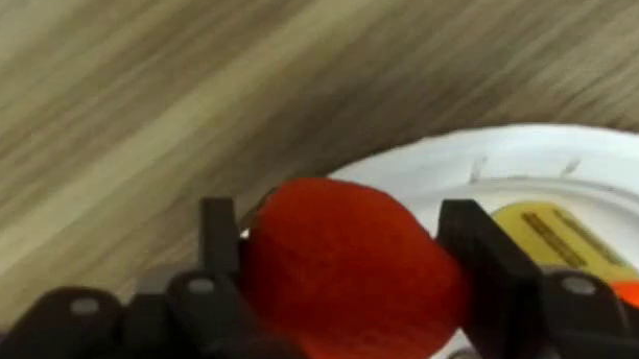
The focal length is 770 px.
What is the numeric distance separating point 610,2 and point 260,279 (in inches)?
5.18

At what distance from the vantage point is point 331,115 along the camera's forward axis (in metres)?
0.220

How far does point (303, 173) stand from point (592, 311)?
0.113 m

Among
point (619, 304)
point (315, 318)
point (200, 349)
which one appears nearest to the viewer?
point (200, 349)

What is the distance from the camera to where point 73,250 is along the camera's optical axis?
222 mm

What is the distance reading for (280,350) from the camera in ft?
0.333

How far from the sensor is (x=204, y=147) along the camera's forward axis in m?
0.216

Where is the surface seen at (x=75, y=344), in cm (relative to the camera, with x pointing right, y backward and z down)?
(-3.4, -10.5, 2.3)

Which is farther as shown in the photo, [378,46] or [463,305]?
[378,46]

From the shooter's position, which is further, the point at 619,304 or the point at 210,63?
the point at 210,63

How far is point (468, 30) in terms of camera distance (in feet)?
0.711

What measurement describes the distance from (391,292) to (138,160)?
93mm

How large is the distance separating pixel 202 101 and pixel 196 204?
32 mm

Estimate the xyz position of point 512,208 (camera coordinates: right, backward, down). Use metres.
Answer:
(0.055, -0.233, 0.008)

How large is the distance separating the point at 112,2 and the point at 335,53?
6.2cm

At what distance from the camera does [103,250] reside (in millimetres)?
224

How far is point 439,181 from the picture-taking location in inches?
8.69

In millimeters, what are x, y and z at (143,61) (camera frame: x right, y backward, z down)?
(-47, -200, -32)

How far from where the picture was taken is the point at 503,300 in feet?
0.464

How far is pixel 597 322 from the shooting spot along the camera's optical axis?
0.123 metres

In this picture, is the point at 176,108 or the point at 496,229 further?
the point at 176,108

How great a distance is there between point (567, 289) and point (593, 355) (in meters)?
0.026

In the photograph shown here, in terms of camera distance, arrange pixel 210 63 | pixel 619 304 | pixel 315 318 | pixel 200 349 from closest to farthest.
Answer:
pixel 200 349, pixel 619 304, pixel 315 318, pixel 210 63
